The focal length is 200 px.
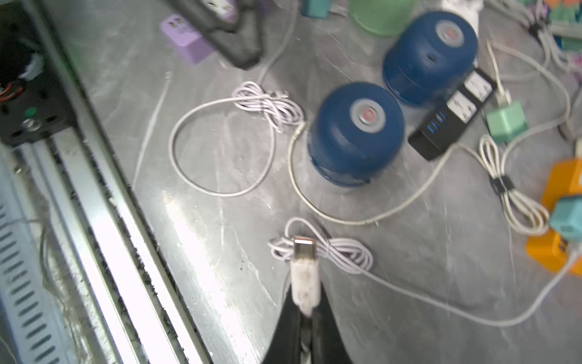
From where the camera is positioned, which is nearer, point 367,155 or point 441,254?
point 367,155

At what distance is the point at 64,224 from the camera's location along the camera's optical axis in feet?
0.74

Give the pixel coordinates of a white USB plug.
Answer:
(303,274)

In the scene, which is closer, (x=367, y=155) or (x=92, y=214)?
(x=367, y=155)

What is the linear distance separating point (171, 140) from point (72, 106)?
5.21 inches

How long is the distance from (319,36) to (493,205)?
353 mm

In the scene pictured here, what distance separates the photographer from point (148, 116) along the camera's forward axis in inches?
10.67

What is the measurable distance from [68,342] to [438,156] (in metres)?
0.46

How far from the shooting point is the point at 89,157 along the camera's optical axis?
0.816 ft

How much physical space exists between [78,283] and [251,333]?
7.35 inches

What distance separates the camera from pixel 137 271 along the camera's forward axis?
0.22m

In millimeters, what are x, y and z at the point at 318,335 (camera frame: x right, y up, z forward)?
(6, -45, 62)

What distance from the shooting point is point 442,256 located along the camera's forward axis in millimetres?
263

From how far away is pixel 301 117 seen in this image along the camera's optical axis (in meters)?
0.29

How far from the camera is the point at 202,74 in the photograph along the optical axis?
29.5 centimetres

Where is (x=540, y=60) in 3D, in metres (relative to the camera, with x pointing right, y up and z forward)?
(0.440, 0.199, 0.371)

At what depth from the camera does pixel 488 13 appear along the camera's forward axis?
0.39 m
